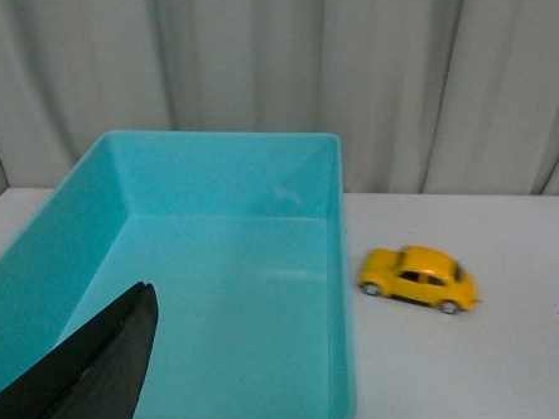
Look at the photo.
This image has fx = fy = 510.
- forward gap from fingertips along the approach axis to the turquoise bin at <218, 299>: 26 centimetres
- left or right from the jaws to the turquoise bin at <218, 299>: left
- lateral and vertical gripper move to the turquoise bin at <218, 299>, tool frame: 9 centimetres to the left; 25 centimetres down
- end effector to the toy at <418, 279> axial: 26 centimetres
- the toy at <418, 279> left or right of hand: right
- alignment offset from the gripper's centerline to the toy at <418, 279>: 9 centimetres to the right; 23 centimetres down
